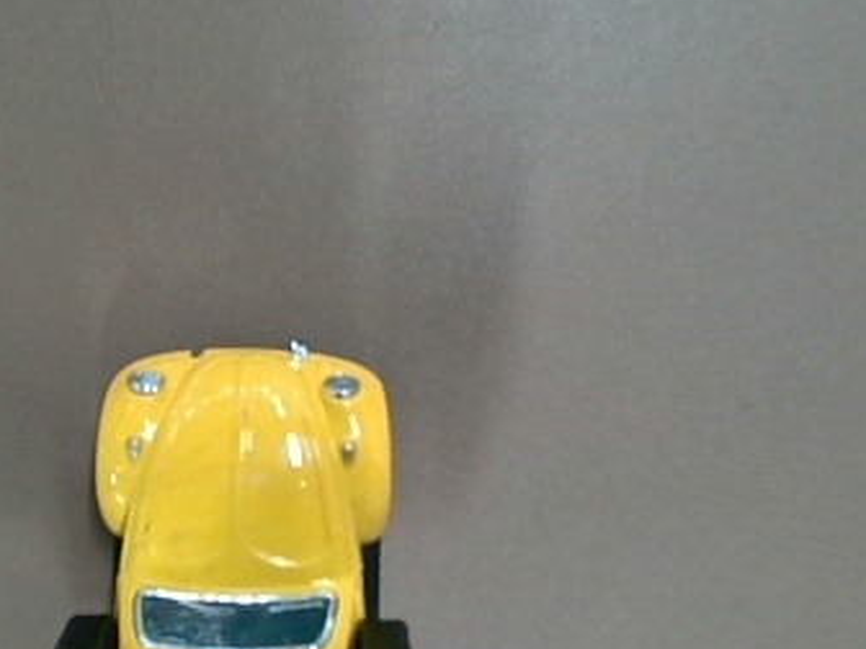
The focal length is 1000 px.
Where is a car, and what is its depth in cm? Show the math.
Position in the image: (243, 580)
Edge pixels: (117, 636), (364, 636)
Size in pixels = 364 − 117 = 247 px
Real size ≈ 3.6 cm
Depth = focal length × real size / size in pixels = 1000 × 3.6 / 247 = 14.6 cm
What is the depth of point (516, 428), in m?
0.176
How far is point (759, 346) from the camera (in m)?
0.175
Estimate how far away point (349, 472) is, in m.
0.154
